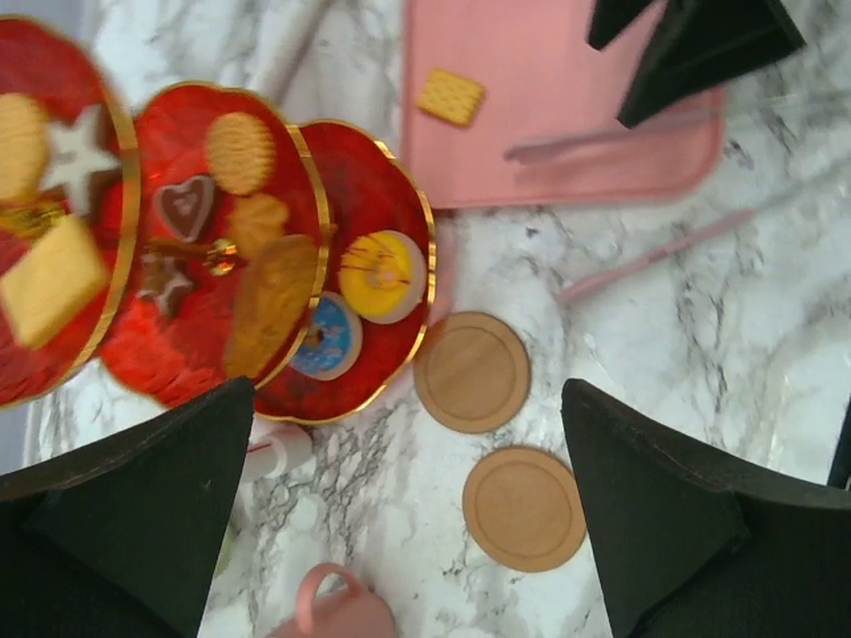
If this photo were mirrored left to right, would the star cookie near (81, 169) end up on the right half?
yes

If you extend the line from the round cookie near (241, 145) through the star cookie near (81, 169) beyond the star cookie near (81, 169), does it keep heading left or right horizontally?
left

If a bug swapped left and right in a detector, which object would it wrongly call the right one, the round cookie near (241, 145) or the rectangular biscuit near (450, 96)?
the round cookie

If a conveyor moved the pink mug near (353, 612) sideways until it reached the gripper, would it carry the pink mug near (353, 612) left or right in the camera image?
right

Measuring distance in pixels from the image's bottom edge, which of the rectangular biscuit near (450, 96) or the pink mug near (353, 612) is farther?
the rectangular biscuit

